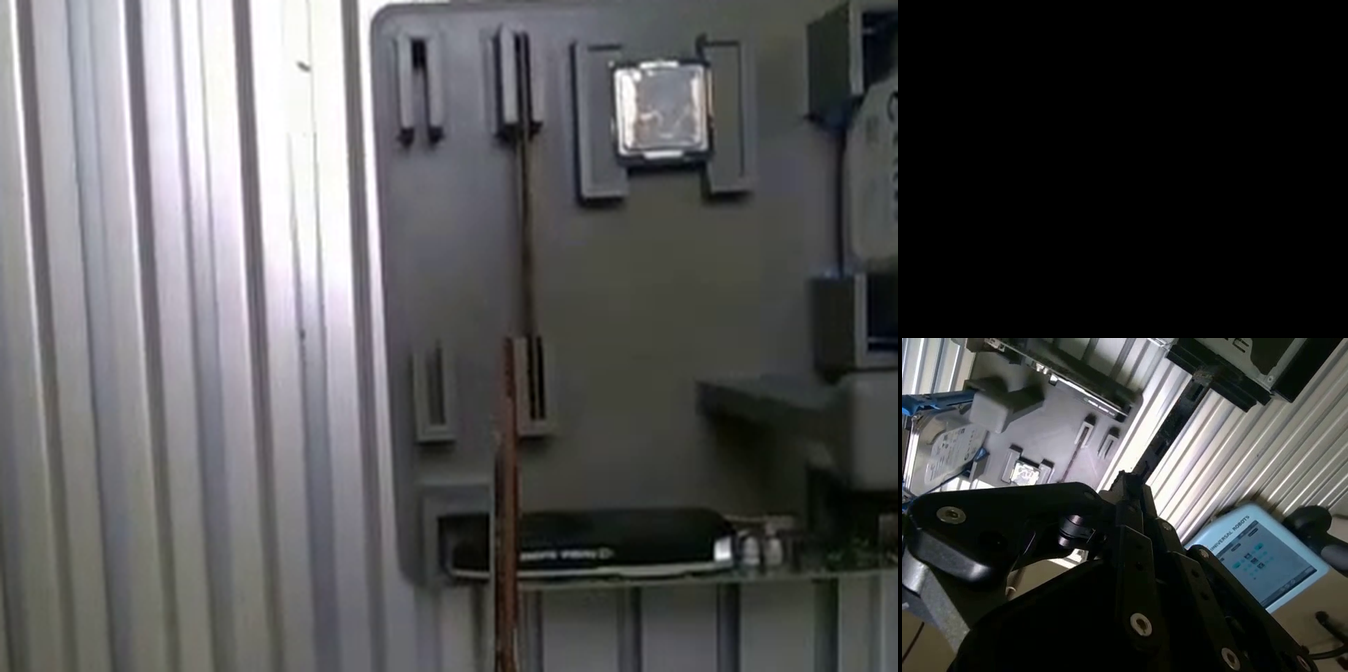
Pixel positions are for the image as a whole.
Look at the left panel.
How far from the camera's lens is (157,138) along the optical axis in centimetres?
39.9

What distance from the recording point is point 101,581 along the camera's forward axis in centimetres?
39.9

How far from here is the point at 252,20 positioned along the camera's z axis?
0.402m

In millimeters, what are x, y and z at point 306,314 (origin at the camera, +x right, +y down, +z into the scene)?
(-53, -8, 403)

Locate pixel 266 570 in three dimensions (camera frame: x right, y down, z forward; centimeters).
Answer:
(-7.0, 9.0, 40.3)

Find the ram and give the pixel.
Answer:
(506, 519)

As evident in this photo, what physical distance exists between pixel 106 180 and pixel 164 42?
55mm

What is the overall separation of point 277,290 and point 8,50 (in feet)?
0.431

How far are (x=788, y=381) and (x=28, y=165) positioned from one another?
11.26 inches

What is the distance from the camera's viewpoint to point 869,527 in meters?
0.352

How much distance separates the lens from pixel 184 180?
1.312 feet

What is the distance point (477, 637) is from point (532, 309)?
12.9 centimetres

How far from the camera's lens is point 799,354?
408mm

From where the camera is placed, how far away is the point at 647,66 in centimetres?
39.1

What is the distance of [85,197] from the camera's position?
39.8 centimetres
